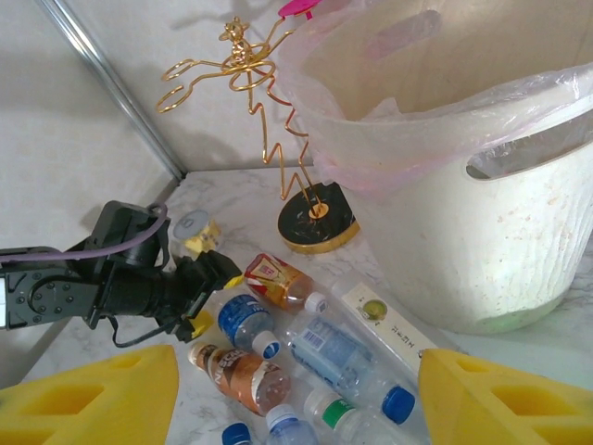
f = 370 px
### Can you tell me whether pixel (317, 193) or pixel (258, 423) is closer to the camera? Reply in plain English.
It looks like pixel (258, 423) is nearer.

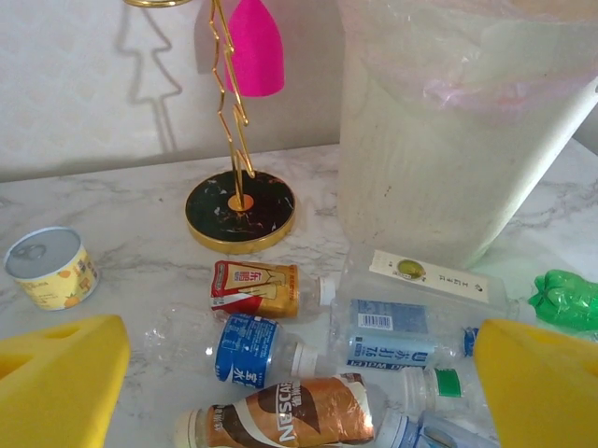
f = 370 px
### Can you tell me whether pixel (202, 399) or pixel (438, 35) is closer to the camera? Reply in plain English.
It looks like pixel (438, 35) is nearer.

